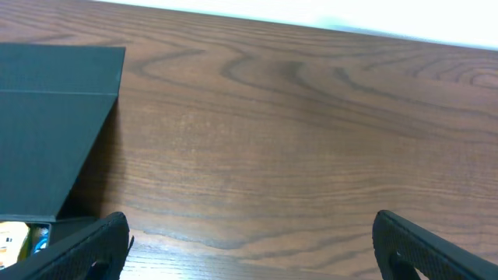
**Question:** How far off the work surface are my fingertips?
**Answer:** 0.244 m.

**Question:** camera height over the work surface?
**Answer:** 0.345 m.

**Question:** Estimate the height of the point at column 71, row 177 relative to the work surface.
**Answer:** 0.056 m.

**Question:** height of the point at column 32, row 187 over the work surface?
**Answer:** 0.062 m.

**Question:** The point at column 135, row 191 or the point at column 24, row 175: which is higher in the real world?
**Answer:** The point at column 24, row 175.

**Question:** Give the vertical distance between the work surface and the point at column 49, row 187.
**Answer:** 0.061 m.

